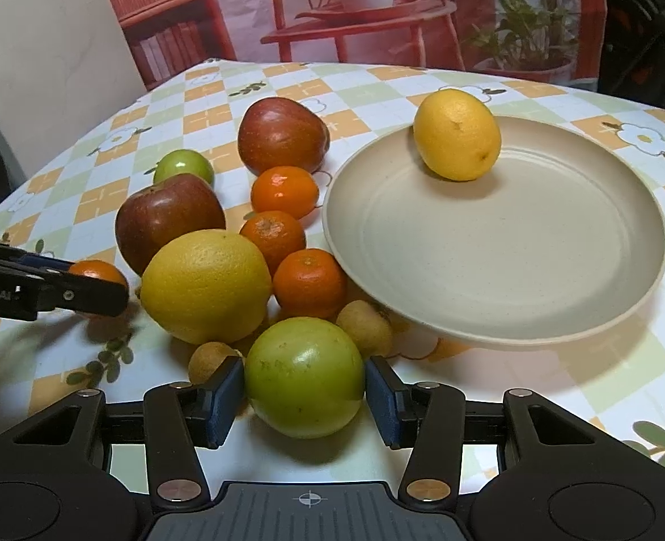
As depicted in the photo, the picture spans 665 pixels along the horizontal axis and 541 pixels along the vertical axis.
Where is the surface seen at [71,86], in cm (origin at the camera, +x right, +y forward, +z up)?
(-77.0, 100.1, 55.2)

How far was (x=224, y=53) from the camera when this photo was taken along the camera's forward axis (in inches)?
31.72

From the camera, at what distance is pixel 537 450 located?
0.063m

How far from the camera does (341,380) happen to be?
136 mm

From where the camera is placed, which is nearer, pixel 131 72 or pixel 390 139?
pixel 390 139

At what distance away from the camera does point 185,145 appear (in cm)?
39.3

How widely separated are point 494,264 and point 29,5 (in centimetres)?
133.1

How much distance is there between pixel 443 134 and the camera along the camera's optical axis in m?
0.239

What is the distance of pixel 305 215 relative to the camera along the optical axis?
10.78 inches

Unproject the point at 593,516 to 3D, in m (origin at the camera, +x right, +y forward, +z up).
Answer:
(0.038, 0.044, -0.035)

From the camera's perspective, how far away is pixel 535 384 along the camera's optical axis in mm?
164

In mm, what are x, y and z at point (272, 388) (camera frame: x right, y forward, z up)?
(-19, 135, -39)

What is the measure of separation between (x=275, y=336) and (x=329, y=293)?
0.194 feet

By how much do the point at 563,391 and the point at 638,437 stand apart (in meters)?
0.042

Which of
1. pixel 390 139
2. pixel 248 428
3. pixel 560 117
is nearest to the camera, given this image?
pixel 248 428

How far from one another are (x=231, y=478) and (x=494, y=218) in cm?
19.6

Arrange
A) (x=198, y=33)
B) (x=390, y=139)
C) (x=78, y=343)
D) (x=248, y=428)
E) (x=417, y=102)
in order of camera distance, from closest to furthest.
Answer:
(x=248, y=428) < (x=78, y=343) < (x=390, y=139) < (x=417, y=102) < (x=198, y=33)

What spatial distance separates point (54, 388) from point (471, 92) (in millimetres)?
426

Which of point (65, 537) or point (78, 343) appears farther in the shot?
point (78, 343)

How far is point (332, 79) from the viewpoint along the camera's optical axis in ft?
1.479

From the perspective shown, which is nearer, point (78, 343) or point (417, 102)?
point (78, 343)

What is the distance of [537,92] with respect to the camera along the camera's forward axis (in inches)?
14.26

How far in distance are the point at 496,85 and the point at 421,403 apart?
390 mm
